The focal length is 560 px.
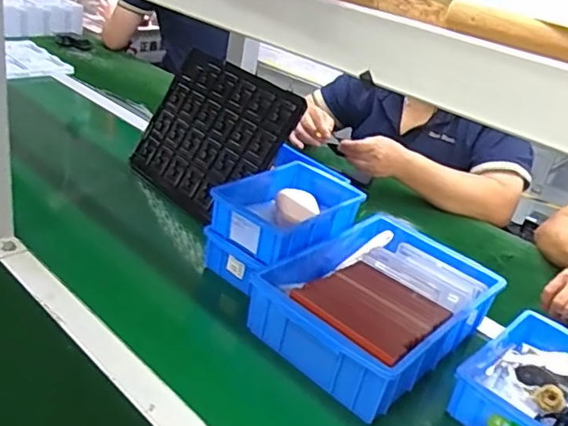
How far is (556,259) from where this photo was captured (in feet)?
3.194

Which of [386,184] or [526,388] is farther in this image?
[386,184]

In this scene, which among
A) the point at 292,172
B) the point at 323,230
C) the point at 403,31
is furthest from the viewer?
the point at 292,172

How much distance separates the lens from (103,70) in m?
1.486

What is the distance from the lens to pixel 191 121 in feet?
3.317

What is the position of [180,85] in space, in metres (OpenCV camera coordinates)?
(-0.192, -0.237, 1.034)

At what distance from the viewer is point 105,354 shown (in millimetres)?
640

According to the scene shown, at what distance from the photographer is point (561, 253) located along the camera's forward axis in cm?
96.1

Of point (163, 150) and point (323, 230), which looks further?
point (163, 150)

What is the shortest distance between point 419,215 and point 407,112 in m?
0.270

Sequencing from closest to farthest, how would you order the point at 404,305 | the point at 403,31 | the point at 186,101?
the point at 403,31
the point at 404,305
the point at 186,101

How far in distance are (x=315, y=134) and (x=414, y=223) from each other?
0.831 feet

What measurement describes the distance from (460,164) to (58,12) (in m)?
1.356

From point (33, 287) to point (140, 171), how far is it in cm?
40.6

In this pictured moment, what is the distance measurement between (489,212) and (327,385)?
64.0 centimetres

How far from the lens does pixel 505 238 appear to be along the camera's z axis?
1.063 meters

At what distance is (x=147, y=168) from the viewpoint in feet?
3.432

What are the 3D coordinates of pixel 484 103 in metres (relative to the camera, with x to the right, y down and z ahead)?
(0.110, -0.061, 0.322)

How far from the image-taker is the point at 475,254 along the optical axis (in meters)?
0.993

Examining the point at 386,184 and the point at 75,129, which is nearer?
the point at 386,184

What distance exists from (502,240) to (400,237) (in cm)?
29.8

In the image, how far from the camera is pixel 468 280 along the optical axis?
0.759 meters

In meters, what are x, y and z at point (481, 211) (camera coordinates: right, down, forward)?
(0.382, -0.003, 1.136)
